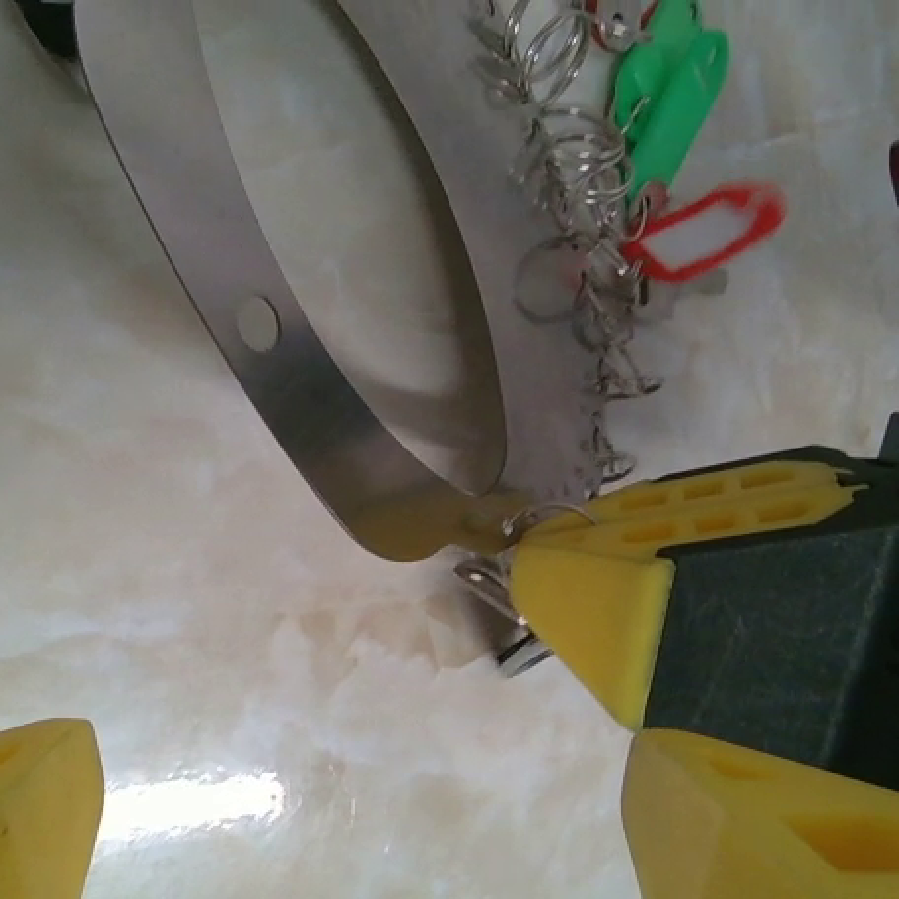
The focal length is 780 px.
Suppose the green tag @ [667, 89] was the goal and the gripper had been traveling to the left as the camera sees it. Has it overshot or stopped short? overshot
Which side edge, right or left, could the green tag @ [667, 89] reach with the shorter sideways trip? right
